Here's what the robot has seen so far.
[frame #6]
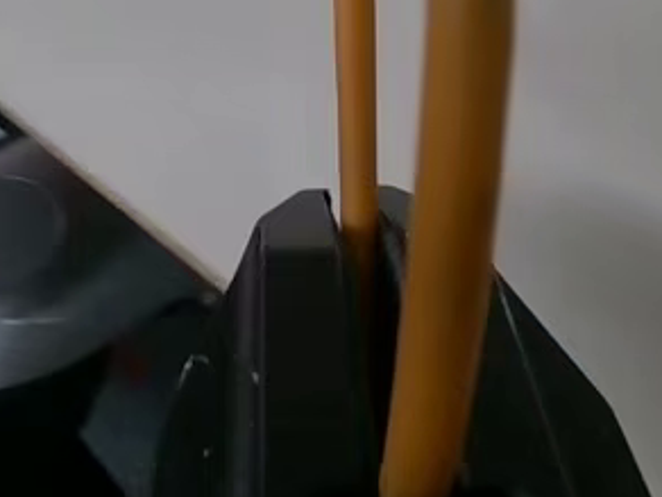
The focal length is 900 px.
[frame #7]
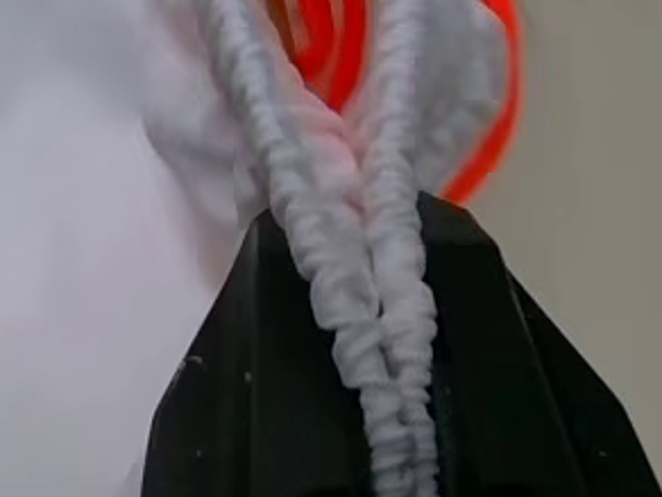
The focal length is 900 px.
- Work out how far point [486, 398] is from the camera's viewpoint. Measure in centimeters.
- 6.4 cm
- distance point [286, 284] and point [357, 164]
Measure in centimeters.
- 1.5 cm
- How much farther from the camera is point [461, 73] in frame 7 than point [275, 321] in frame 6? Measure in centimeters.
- 2.9 cm
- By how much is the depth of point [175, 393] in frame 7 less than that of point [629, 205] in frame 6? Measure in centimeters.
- 6.2 cm
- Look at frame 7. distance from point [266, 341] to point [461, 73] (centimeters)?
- 4.6 cm
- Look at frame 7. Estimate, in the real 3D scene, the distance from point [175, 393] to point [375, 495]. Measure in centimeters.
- 1.6 cm
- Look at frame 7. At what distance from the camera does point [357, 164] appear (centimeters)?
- 7.8 cm
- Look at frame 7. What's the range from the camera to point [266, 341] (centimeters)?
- 6.5 cm
